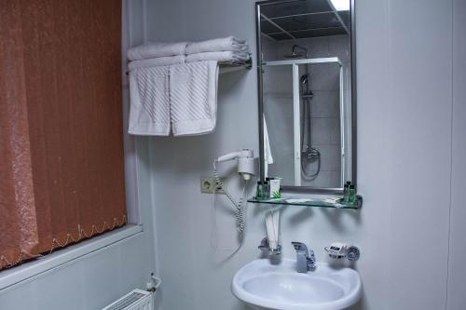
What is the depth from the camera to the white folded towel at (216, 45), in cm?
165.1
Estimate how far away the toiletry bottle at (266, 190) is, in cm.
177.1
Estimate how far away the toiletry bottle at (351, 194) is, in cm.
158.8
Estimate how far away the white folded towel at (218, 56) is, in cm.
165.1
